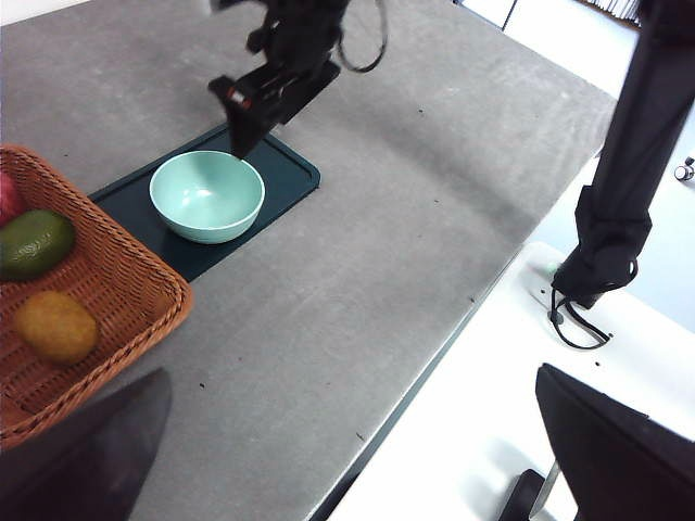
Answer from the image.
The wicker basket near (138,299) — how far ahead of the fingertips along the approach axis? 34.5 centimeters
State the lateral offset of the wicker basket with respect to the gripper tips. 21.8 centimeters left
